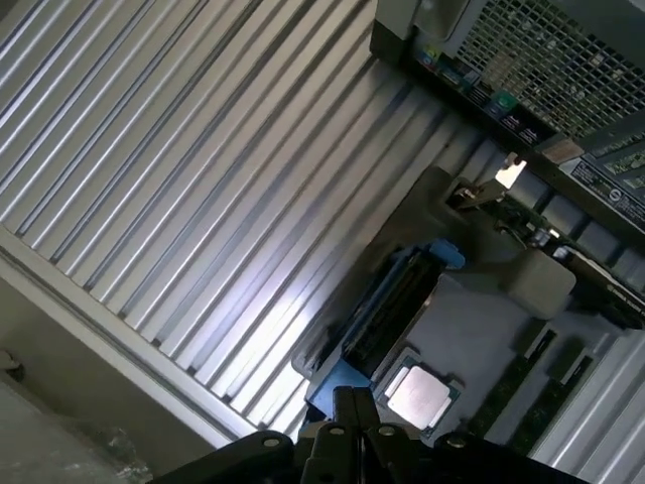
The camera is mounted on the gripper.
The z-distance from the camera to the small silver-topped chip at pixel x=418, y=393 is 0.314 m.
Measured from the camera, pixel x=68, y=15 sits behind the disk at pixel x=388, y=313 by 0.172 m.
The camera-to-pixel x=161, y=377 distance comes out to 0.348 m.
